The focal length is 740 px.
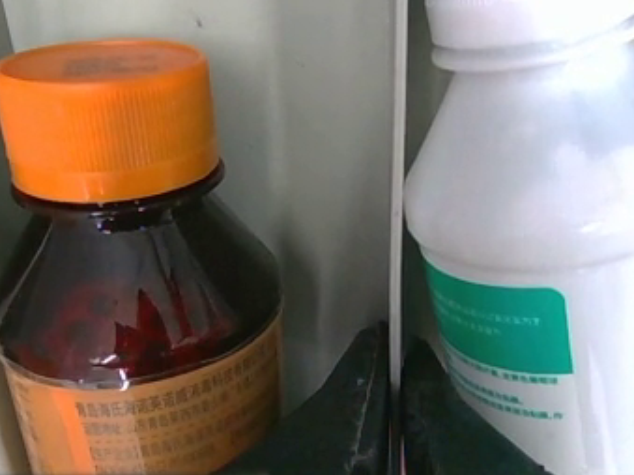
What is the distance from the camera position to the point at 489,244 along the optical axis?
111 millimetres

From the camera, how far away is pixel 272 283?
116mm

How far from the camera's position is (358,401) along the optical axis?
0.105 m

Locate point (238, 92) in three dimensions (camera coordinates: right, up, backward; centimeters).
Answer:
(-1.4, 2.6, -13.4)

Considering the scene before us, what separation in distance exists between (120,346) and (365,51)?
6.6 centimetres

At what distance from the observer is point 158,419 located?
0.106m

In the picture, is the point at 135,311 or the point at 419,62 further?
the point at 419,62

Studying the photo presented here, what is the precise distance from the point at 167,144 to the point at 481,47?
0.047m

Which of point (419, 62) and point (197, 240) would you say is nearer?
point (197, 240)

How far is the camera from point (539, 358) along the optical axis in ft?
0.372

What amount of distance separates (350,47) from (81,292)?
6.2cm

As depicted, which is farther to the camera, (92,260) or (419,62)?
(419,62)

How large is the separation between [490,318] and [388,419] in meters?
0.023

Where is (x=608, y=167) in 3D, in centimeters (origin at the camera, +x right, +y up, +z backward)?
(4.3, 1.0, -10.4)

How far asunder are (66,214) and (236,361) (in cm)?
3.1

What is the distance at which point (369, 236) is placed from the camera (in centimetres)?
14.6

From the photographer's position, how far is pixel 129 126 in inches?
3.96

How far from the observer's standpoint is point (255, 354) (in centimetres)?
11.1

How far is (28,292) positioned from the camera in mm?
111

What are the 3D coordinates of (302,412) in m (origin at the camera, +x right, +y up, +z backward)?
(-0.002, -0.024, -0.101)
